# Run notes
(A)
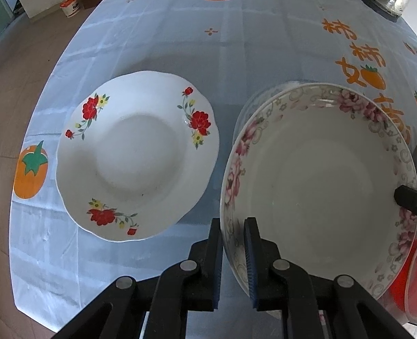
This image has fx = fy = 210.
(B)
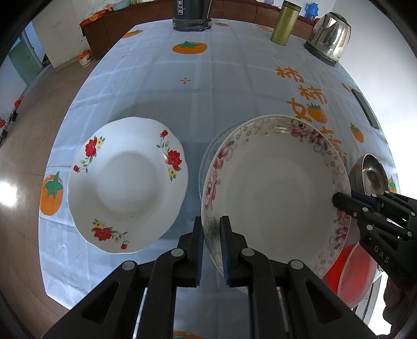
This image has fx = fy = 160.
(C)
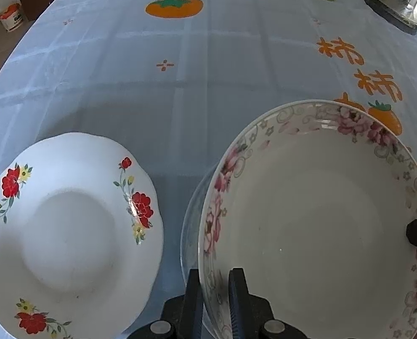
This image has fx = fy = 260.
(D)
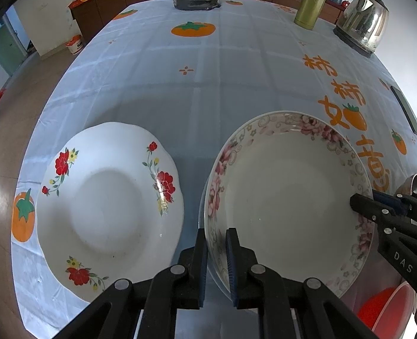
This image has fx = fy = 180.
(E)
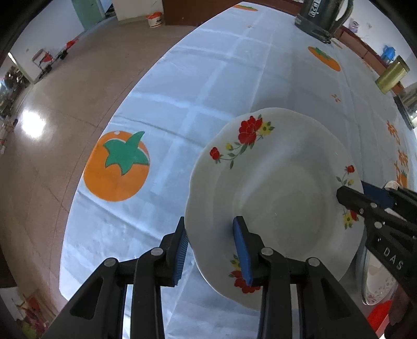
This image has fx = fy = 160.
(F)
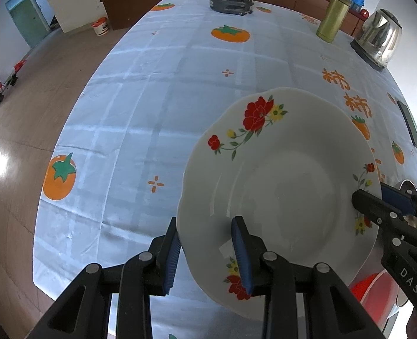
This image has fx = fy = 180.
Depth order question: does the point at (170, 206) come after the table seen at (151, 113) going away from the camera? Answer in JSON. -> {"estimate": false}
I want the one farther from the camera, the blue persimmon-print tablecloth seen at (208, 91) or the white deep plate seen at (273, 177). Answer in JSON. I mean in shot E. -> {"estimate": "blue persimmon-print tablecloth"}
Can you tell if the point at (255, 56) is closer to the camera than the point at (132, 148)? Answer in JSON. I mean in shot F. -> {"estimate": false}
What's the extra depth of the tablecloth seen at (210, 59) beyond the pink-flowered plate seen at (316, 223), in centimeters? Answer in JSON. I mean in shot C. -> {"estimate_cm": 14.0}
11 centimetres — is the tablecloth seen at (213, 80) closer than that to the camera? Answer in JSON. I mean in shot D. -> {"estimate": false}
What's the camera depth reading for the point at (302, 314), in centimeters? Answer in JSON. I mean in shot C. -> {"estimate_cm": 13.4}
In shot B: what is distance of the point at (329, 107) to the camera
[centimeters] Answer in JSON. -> {"estimate_cm": 27.5}
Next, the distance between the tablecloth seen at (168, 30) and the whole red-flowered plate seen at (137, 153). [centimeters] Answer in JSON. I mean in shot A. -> {"estimate_cm": 21.2}
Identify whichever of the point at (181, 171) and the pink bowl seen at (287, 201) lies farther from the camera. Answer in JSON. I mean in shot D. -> {"estimate": "point at (181, 171)"}
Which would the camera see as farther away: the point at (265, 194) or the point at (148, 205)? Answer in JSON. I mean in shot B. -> {"estimate": "point at (148, 205)"}
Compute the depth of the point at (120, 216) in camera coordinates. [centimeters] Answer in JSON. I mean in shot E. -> {"estimate_cm": 13.5}
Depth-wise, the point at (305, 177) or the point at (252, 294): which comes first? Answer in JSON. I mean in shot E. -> {"estimate": "point at (252, 294)"}
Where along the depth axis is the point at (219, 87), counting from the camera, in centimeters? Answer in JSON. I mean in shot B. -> {"estimate_cm": 25.8}
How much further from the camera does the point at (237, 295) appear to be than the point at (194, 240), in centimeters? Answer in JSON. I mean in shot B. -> {"estimate_cm": 7.3}
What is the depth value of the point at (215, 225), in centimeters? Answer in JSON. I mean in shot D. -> {"estimate_cm": 12.2}
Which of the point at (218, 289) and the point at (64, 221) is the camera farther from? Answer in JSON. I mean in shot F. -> {"estimate": "point at (64, 221)"}
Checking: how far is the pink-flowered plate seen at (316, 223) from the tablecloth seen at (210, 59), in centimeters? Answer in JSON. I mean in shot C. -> {"estimate_cm": 22.6}
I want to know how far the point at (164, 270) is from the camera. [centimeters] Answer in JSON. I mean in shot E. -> {"estimate_cm": 6.7}
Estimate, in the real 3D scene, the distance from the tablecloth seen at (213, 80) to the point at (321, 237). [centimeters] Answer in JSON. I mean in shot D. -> {"estimate_cm": 23.0}
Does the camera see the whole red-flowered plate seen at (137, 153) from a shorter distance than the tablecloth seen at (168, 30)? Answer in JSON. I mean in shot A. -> {"estimate": true}
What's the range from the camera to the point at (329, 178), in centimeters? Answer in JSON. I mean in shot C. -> {"estimate_cm": 15.8}
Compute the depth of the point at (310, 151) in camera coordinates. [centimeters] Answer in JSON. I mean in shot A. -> {"estimate_cm": 14.6}
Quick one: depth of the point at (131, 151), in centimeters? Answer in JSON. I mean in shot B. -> {"estimate_cm": 20.8}
